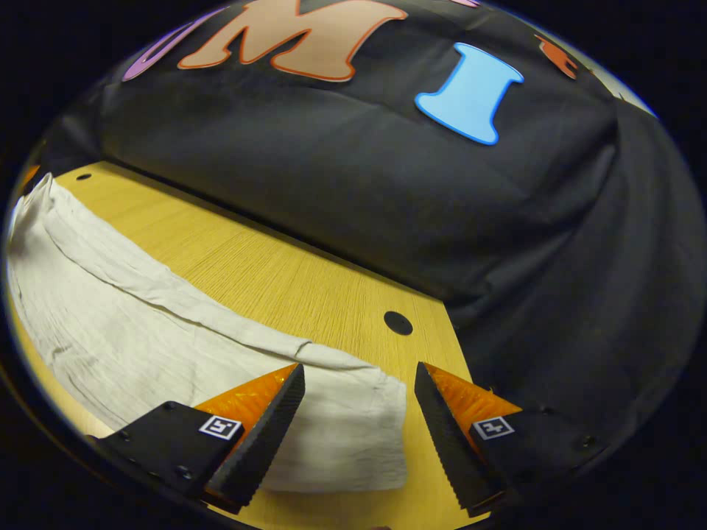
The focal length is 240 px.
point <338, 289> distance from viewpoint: 371 millimetres
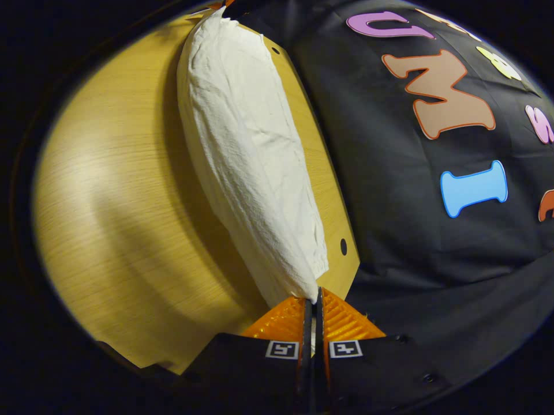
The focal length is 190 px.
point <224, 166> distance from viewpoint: 118 millimetres
